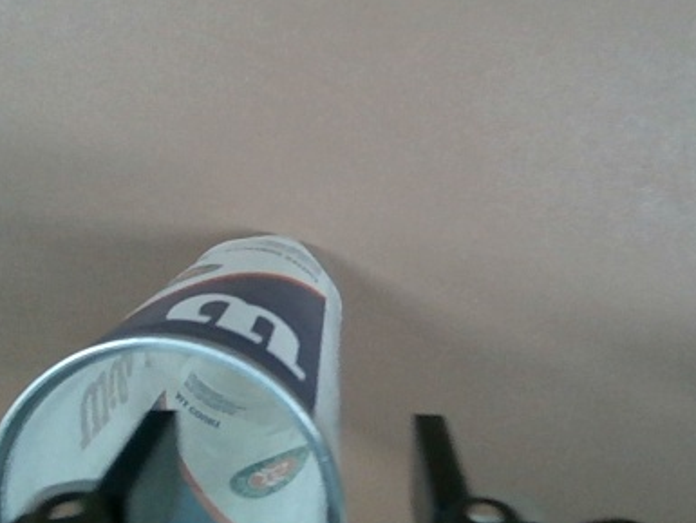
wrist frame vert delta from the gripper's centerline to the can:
33 millimetres up
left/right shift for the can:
12 millimetres to the left
